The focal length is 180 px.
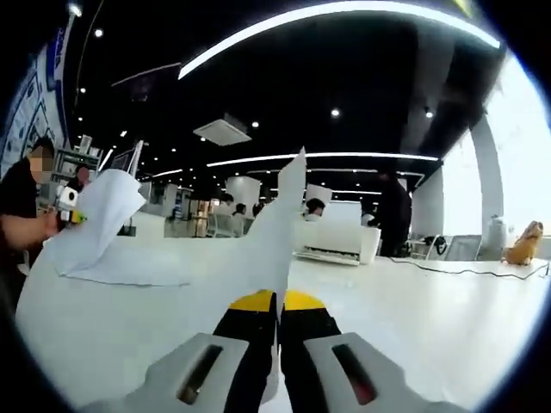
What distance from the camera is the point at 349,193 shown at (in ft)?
18.658

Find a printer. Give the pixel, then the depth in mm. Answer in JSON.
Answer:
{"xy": [331, 241], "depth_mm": 712}

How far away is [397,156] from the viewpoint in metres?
3.349

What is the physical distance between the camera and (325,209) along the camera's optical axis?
1.010 meters

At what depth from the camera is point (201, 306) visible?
222 mm

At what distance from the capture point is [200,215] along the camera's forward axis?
16.592ft

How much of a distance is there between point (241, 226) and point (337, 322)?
9.400ft

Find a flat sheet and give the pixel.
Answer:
[120,267]

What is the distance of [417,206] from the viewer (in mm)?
4530

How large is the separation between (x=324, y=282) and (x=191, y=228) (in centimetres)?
521.7

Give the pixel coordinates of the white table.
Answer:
(448, 314)

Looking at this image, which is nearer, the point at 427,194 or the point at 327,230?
the point at 327,230

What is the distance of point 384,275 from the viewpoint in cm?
45.8

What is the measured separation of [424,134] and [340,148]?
208.8 centimetres

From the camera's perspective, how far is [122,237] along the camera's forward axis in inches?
19.82

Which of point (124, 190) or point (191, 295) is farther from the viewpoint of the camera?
point (124, 190)

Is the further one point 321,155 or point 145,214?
point 321,155

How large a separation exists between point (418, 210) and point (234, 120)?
5.674m

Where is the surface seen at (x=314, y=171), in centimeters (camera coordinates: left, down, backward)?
(-123.1, -120.5, -564.9)

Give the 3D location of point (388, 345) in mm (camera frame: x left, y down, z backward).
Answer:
(-134, 162, -137)
